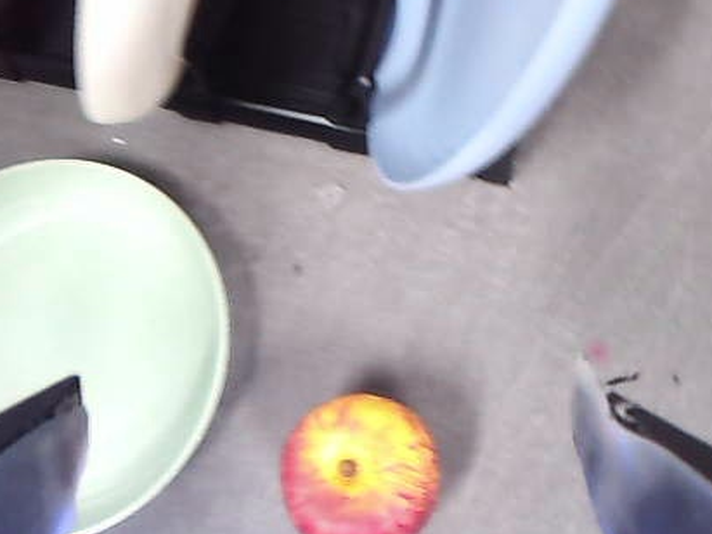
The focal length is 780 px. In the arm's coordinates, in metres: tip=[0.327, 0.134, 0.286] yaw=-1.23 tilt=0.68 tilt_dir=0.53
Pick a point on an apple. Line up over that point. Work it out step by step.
Apple: at (361, 472)
Going straight down, the gripper lands at: (400, 449)
Error right in the image ≈ -0.016 m
Error up in the image ≈ -0.010 m
Image right, in the arm's axes = (cos(yaw), sin(yaw)) = (cos(-1.23), sin(-1.23)) = (0.334, -0.942)
Image up, in the arm's axes = (-sin(yaw), cos(yaw)) = (0.942, 0.334)
Move = error right × image right + error up × image up = -0.016 × (0.334, -0.942) + (-0.010) × (0.942, 0.334) = (-0.015, 0.012) m
Goal = tip + move = (0.327, 0.134) + (-0.015, 0.012) = (0.312, 0.146) m
Length of the move = √((-0.015)² + 0.012²) = 0.019 m
Already lined up (within 0.02 m)? 0.019 < 0.02, so yes
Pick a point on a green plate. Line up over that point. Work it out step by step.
Green plate: at (44, 319)
Going straight down, the gripper lands at: (400, 449)
Error right in the image ≈ -0.199 m
Error up in the image ≈ 0.070 m
Image right, in the arm's axes = (cos(yaw), sin(yaw)) = (cos(-1.23), sin(-1.23)) = (0.334, -0.942)
Image up, in the arm's axes = (-sin(yaw), cos(yaw)) = (0.942, 0.334)
Move = error right × image right + error up × image up = -0.199 × (0.334, -0.942) + 0.070 × (0.942, 0.334) = (-0.001, 0.211) m
Goal = tip + move = (0.327, 0.134) + (-0.001, 0.211) = (0.326, 0.345) m
Length of the move = √((-0.001)² + 0.211²) = 0.211 m
Already lined up (within 0.02 m)? 0.211 ≥ 0.02, so no
